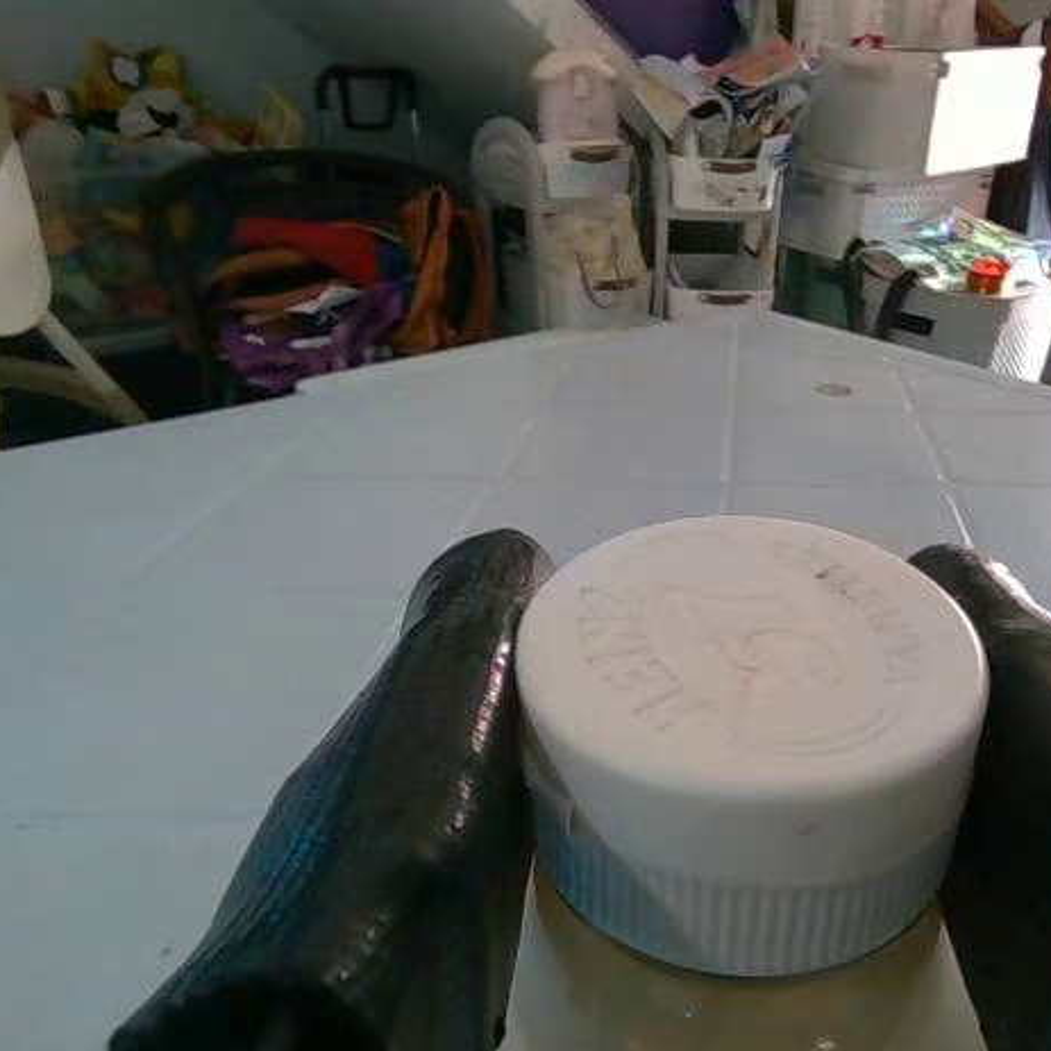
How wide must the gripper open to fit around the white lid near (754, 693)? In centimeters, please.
approx. 3.1 cm
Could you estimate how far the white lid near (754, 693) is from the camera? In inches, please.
approx. 2.6 in
